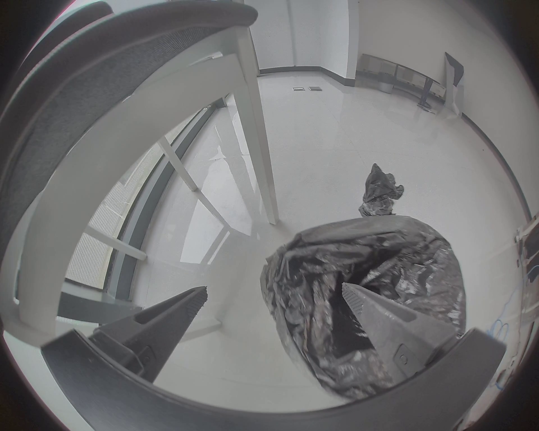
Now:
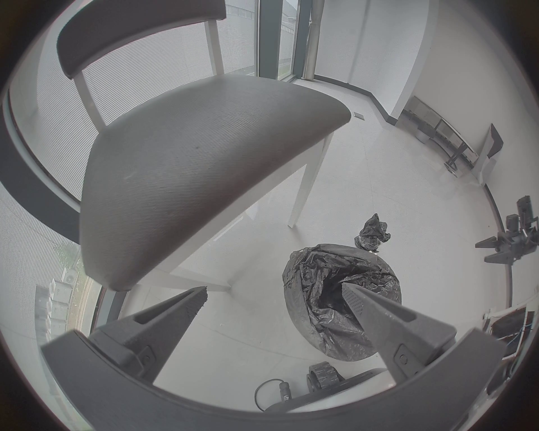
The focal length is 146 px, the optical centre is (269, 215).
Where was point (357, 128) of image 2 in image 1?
[318, 100]
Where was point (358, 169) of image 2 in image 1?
[333, 134]
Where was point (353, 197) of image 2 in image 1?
[338, 165]
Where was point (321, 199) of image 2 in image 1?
[302, 179]
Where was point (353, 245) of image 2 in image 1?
[360, 216]
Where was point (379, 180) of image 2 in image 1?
[361, 138]
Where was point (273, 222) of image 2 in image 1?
[250, 226]
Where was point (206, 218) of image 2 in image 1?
moved
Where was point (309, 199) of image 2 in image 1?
[287, 184]
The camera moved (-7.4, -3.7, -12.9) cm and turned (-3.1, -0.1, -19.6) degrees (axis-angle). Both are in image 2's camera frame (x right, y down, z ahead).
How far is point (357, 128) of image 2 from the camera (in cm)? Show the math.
Match in image 1: (318, 100)
Lens distortion: too large to triangulate
Estimated depth ≈ 100.9 cm
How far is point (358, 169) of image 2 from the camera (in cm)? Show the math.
Match in image 1: (333, 134)
Lens distortion: too large to triangulate
Estimated depth ≈ 74.7 cm
